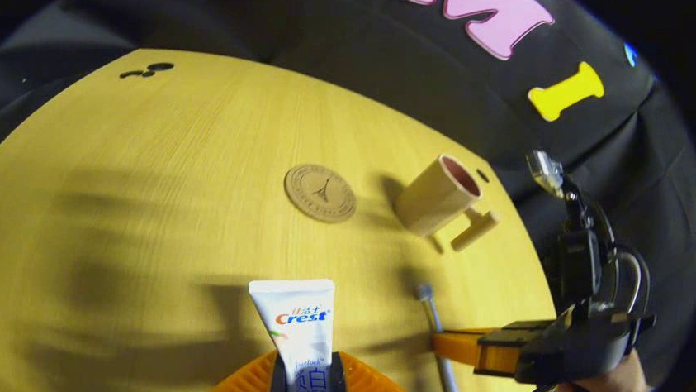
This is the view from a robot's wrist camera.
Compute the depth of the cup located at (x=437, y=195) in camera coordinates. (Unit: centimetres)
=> ~31.2 centimetres
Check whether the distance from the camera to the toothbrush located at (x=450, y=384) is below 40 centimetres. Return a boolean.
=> true
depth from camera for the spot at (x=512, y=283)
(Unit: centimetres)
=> ~44.2 centimetres
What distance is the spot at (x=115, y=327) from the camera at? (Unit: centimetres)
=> ~11.1 centimetres
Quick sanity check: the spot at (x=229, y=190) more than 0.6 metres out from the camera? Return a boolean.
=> false
